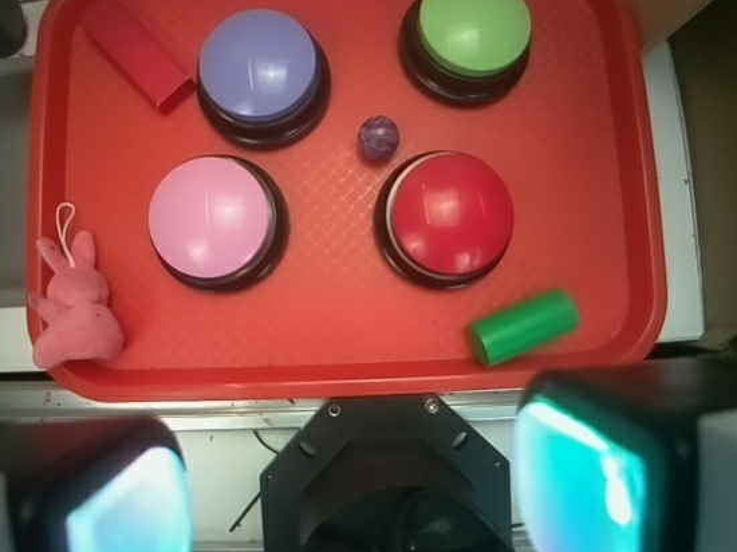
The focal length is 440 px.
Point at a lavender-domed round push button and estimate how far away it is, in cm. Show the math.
Location: (264, 70)
Edge pixels: (262, 10), (262, 141)
Apparent size = 141 − 10 = 131 px
True size ≈ 7.9 cm
Distance = focal length × true size / apparent size = 440 × 7.9 / 131 = 26.5 cm
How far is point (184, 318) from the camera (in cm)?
27.7
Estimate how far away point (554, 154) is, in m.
0.291
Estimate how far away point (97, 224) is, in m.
0.278
